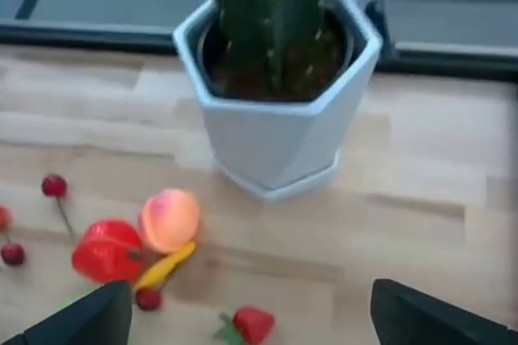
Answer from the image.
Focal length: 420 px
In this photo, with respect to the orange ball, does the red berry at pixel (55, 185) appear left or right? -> left
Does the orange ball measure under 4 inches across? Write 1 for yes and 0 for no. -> 1
